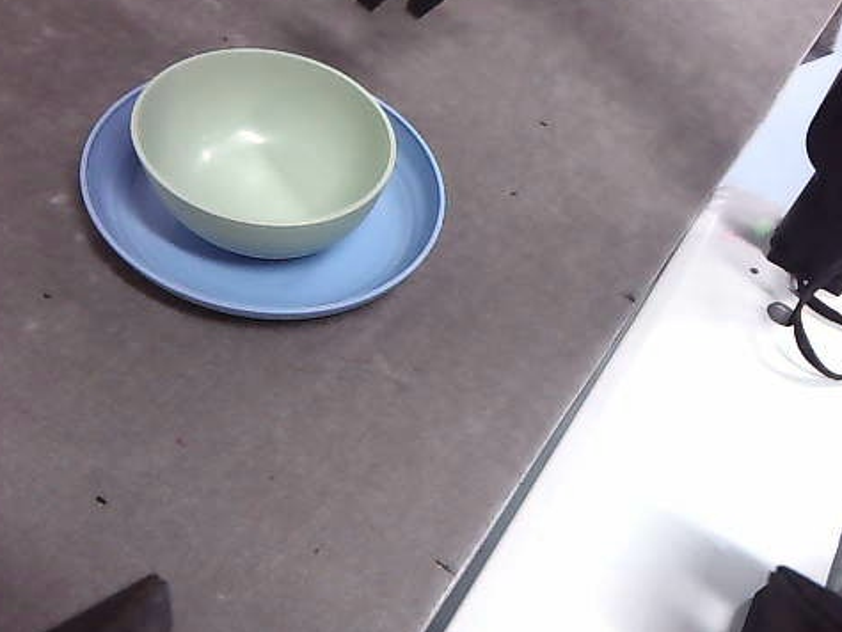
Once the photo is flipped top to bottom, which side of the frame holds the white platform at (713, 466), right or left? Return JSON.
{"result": "right"}

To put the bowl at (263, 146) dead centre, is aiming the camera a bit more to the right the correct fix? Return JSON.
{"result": "no"}

